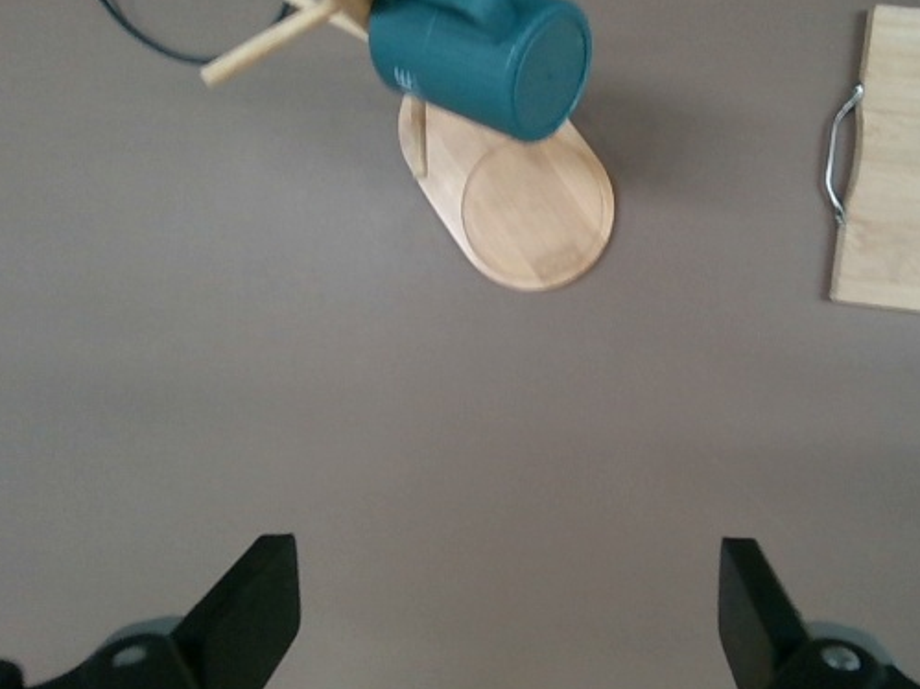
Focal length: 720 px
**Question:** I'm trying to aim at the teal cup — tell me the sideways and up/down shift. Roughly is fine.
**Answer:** 24 mm to the left; 175 mm up

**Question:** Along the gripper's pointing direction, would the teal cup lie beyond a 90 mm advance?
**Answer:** Yes

